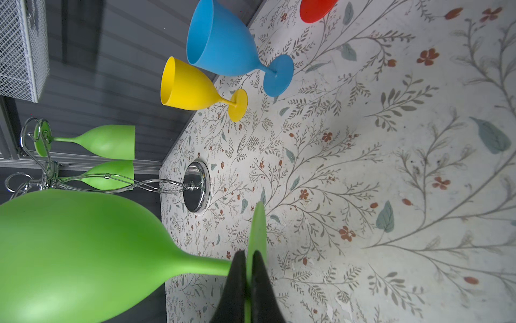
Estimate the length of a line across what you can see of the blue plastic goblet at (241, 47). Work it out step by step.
True size ≈ 18.4 cm
Edges: (189, 26), (293, 68)
Size in the image = √((293 - 189)² + (68 - 26)²) = 112 px
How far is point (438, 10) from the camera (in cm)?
19.1
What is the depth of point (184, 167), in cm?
65.5
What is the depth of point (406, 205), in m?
0.20
